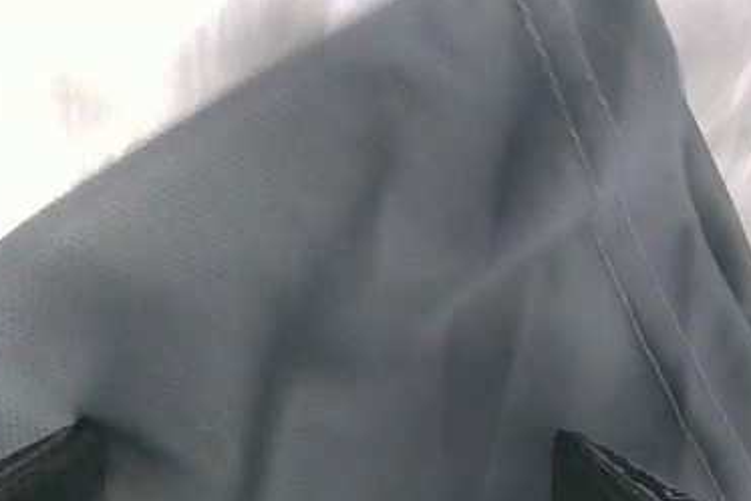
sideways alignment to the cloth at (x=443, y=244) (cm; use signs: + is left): -2.2
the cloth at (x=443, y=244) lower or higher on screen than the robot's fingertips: higher
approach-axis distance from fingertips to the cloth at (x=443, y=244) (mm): 22
